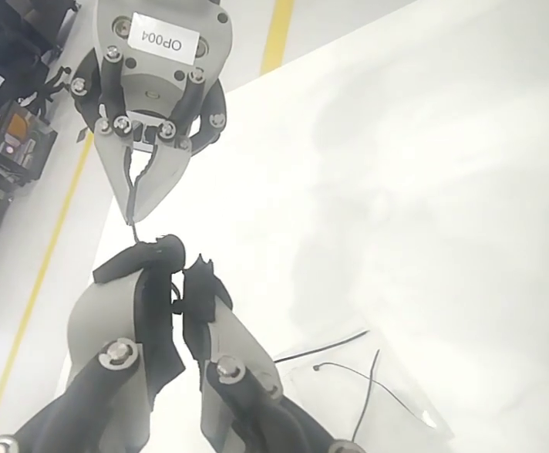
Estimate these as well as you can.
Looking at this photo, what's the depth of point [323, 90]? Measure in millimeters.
approximately 486 millimeters
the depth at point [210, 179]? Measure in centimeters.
approximately 51.3 centimeters
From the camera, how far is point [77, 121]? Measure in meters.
approximately 2.633 meters
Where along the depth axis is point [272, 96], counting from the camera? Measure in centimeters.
approximately 52.8 centimeters
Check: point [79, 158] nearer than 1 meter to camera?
no
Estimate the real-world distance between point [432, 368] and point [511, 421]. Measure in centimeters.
approximately 5.0 centimeters
